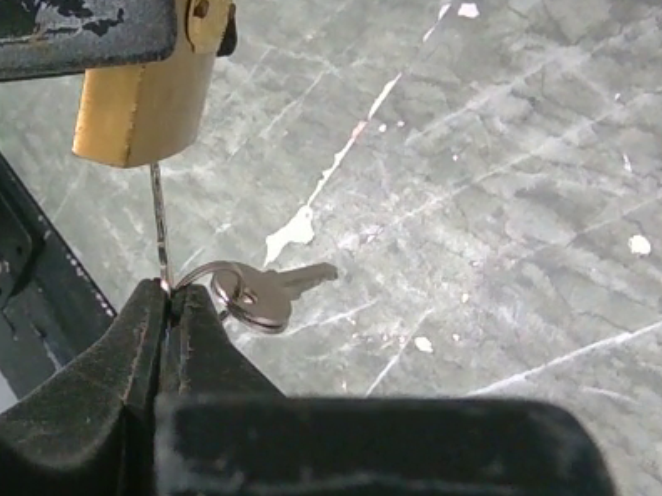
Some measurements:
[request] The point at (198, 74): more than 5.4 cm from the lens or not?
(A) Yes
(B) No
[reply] A
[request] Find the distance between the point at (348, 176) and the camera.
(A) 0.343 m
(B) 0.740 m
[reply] A
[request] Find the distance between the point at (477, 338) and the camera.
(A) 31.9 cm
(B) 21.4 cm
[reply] A
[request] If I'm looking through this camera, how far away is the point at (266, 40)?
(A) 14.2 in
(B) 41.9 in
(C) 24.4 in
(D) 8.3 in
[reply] A
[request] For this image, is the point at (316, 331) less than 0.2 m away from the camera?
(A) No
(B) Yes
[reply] A
